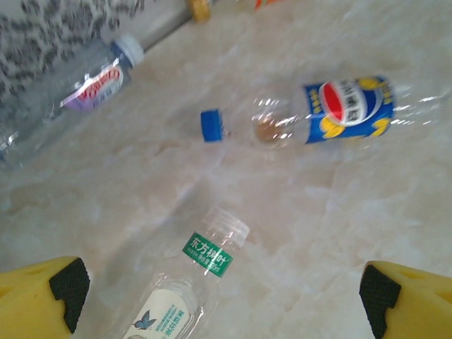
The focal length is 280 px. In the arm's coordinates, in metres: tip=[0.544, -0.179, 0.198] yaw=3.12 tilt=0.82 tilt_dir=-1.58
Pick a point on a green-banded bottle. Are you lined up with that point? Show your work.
Green-banded bottle: at (205, 261)
Going straight down, the gripper lands at: (224, 275)
Error right in the picture: about -0.014 m
Error up in the picture: about 0.010 m
Picture right, in the arm's axes = (cos(yaw), sin(yaw)) = (cos(3.12), sin(3.12)) = (-1.000, 0.022)
Picture up, in the arm's axes = (-sin(yaw), cos(yaw)) = (-0.022, -1.000)
Move = error right * picture right + error up * picture up = -0.014 * (-1.000, 0.022) + 0.010 * (-0.022, -1.000) = (0.014, -0.010) m
Target = tip + move = (0.544, -0.179) + (0.014, -0.010) = (0.558, -0.189) m
Distance to move = sqrt(0.014^2 + (-0.010)^2) = 0.017 m
Lined up (within 0.02 m)? 0.017 < 0.02, so yes
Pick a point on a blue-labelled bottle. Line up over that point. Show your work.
Blue-labelled bottle: at (346, 109)
Going straight down, the gripper lands at: (224, 275)
Error right in the picture: about 0.107 m
Error up in the picture: about 0.136 m
Picture right, in the arm's axes = (cos(yaw), sin(yaw)) = (cos(3.12), sin(3.12)) = (-1.000, 0.022)
Picture up, in the arm's axes = (-sin(yaw), cos(yaw)) = (-0.022, -1.000)
Move = error right * picture right + error up * picture up = 0.107 * (-1.000, 0.022) + 0.136 * (-0.022, -1.000) = (-0.110, -0.134) m
Target = tip + move = (0.544, -0.179) + (-0.110, -0.134) = (0.434, -0.313) m
Distance to move = sqrt((-0.110)^2 + (-0.134)^2) = 0.173 m
Lined up before the move (within 0.02 m)? 0.173 >= 0.02, so no
